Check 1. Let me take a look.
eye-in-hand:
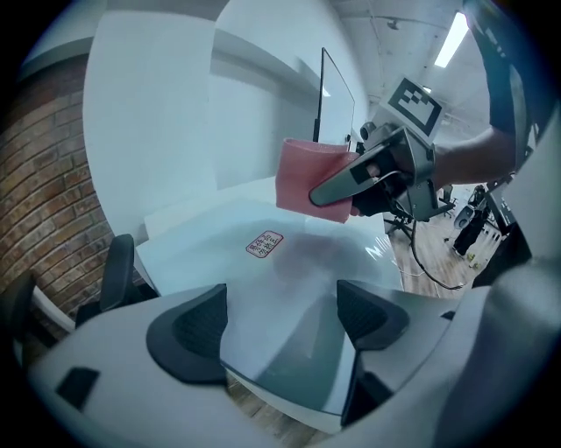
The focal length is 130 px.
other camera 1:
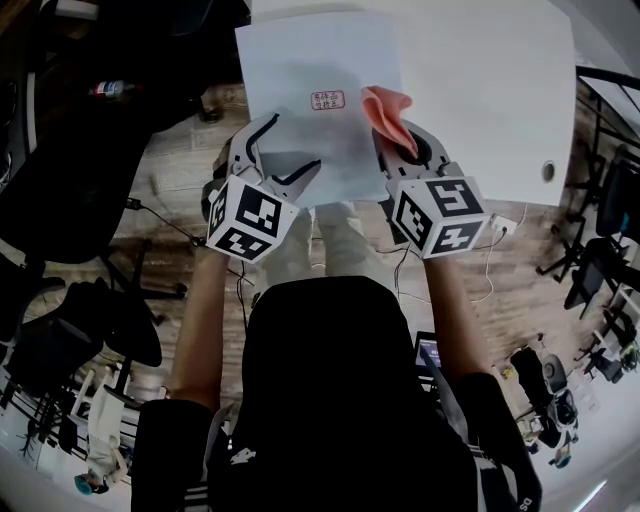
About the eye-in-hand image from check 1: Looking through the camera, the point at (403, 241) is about 1735 mm away.
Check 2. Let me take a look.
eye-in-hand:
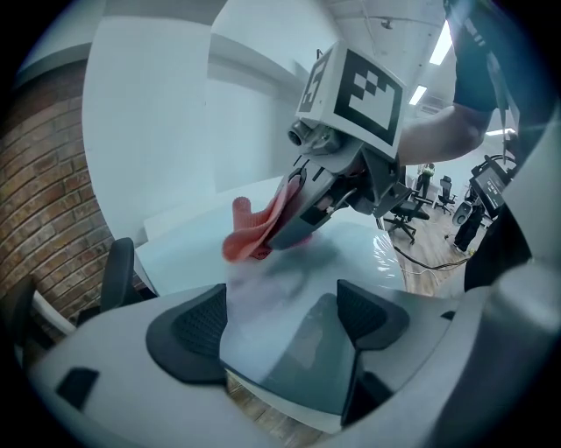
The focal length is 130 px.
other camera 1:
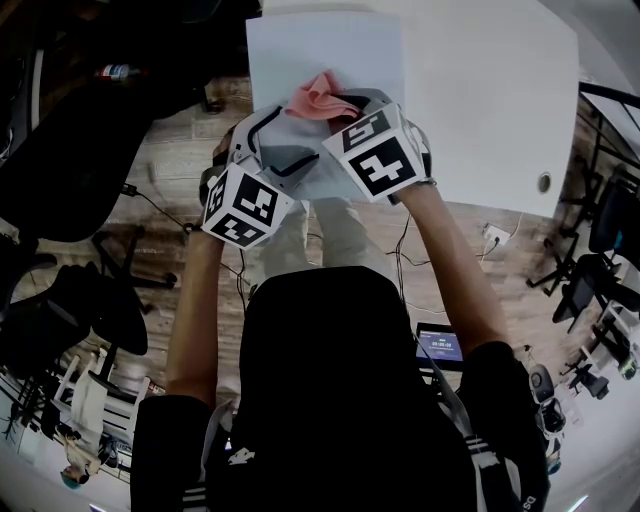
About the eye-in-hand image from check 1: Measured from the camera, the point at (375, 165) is 112 mm away.
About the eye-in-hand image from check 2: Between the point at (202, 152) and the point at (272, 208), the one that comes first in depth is the point at (272, 208).
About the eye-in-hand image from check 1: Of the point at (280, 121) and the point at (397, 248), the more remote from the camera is the point at (397, 248).
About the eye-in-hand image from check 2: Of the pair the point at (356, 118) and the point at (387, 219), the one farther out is the point at (387, 219).
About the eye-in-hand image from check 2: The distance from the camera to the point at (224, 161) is 700 mm.
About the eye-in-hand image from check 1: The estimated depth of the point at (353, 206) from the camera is 166 mm.
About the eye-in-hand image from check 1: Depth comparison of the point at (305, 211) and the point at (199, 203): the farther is the point at (199, 203).
